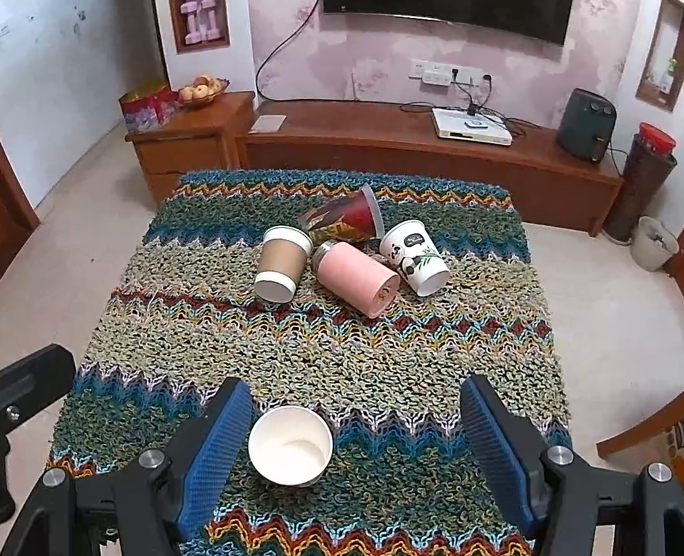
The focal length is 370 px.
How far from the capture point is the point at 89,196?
6.050 ft

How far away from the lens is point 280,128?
4.829 ft

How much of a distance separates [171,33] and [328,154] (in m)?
0.988

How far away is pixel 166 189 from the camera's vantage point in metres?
1.536

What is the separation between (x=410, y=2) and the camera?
120.7cm

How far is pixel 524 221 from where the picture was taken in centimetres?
156.9

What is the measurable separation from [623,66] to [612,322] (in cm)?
125.6

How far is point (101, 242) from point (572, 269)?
2.228 metres

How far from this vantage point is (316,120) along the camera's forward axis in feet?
4.961

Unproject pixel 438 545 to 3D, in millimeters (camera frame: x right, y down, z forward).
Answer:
(93, 266, 289)

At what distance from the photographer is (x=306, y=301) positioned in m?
0.491

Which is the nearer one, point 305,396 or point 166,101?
point 305,396

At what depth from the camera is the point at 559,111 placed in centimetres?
148.1

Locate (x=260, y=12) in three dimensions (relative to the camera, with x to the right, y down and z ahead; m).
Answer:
(-0.382, -1.204, 1.335)

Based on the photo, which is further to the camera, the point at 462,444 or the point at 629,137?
the point at 629,137

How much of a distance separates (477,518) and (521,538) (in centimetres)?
5.7

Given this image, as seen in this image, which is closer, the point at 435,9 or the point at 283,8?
the point at 435,9

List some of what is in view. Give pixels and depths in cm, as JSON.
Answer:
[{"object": "red cup", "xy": [343, 219], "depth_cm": 51.3}, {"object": "pink tumbler", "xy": [356, 276], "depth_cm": 44.7}, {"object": "white paper cup", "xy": [291, 445], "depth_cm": 30.0}, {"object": "brown cup", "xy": [281, 263], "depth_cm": 46.1}, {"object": "zigzag-knit table cover", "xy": [411, 341], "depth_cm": 45.1}, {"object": "panda cup", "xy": [414, 257], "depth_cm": 46.7}]
